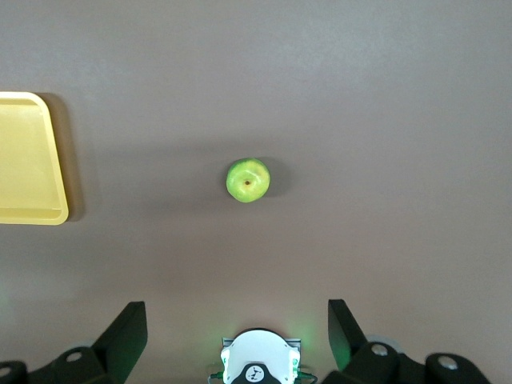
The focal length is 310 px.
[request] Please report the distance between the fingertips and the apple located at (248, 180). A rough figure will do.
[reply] The apple located at (248, 180) lies roughly 15 in from the fingertips.
